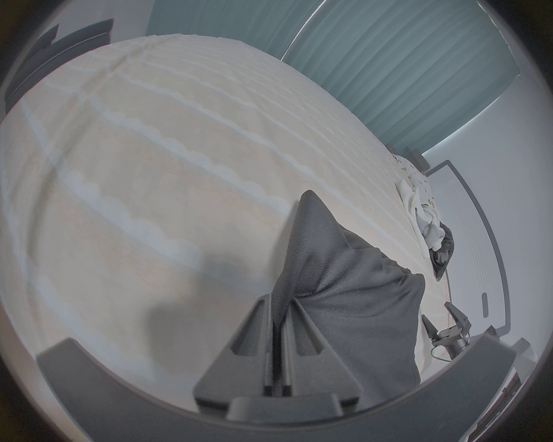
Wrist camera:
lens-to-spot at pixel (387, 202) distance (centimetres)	34
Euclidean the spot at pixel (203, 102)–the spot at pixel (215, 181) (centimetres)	13
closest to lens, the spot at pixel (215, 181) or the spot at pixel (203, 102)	spot at pixel (215, 181)
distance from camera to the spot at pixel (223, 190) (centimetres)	12
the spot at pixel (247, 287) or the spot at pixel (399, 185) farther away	spot at pixel (399, 185)
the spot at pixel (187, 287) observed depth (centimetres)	8
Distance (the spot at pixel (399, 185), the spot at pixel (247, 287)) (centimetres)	66
